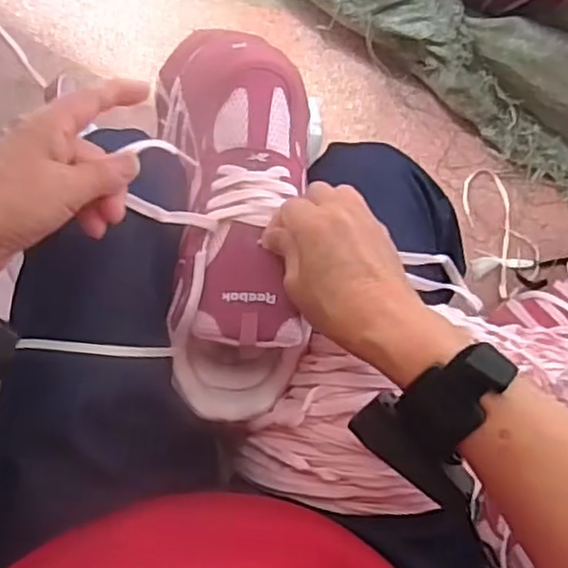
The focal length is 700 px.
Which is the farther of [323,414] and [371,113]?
[371,113]

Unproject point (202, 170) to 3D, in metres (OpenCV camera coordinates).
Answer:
(-0.059, -0.081, 0.486)

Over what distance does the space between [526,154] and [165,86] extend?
0.577 m

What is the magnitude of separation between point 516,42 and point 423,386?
66.8 cm

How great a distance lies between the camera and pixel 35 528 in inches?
17.11

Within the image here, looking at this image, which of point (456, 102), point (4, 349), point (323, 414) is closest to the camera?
point (4, 349)

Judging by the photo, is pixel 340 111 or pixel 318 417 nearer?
pixel 318 417

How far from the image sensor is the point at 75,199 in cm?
35.2

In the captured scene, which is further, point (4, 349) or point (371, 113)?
point (371, 113)

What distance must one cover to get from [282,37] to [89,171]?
0.692 metres

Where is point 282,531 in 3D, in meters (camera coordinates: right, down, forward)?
(-0.002, 0.135, 0.391)

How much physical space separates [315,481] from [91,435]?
0.483ft

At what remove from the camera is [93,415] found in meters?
0.448

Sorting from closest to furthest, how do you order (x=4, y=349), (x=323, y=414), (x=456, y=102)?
(x=4, y=349)
(x=323, y=414)
(x=456, y=102)

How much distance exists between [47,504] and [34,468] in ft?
0.079

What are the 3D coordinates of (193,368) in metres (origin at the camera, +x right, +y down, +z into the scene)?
(-0.065, 0.059, 0.493)

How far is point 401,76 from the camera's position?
3.271 feet

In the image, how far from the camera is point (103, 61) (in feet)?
3.139

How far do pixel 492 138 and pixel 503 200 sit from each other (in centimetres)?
8.6

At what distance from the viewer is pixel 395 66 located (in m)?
0.993

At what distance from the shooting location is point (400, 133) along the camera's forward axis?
3.224 ft

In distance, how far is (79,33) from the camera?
94.8cm

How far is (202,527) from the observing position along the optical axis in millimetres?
384
